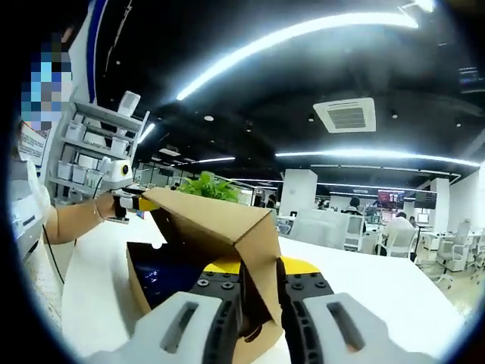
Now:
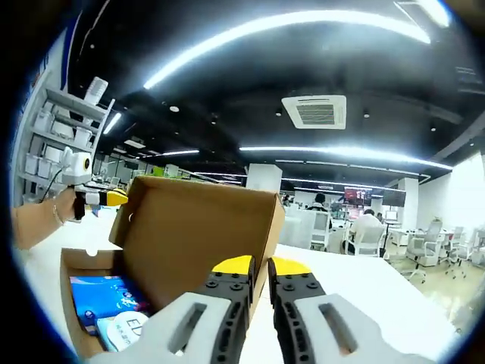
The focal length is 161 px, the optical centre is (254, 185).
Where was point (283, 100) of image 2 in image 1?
[315, 106]
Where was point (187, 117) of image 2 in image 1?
[222, 125]
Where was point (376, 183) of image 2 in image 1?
[408, 185]
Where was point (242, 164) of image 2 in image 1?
[278, 170]
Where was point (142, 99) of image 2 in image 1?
[176, 110]
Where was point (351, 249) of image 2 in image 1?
[383, 253]
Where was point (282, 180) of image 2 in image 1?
[317, 184]
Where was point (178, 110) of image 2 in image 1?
[212, 119]
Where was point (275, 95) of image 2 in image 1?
[306, 101]
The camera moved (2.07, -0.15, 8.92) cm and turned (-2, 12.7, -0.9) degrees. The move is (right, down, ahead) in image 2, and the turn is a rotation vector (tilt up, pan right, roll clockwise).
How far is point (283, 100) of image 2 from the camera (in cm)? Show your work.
Same point in image 1: (315, 106)
Lens distortion: too large to triangulate
Depth: about 210.3 cm
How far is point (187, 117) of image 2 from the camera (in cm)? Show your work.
Same point in image 1: (222, 125)
Lens distortion: too large to triangulate
Depth: about 316.9 cm
